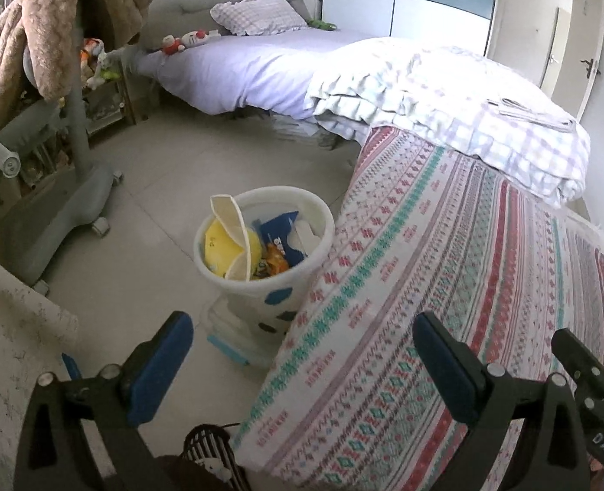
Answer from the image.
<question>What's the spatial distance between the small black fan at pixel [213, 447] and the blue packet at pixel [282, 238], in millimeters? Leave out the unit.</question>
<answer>393</answer>
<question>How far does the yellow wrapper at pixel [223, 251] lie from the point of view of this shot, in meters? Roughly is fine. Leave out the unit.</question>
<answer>0.33</answer>
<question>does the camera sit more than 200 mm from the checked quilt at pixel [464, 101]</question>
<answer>Yes</answer>
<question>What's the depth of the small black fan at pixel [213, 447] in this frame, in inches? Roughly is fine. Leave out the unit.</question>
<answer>14</answer>
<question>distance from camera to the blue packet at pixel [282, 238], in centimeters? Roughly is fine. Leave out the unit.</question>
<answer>39</answer>
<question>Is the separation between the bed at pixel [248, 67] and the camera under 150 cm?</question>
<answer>Yes</answer>
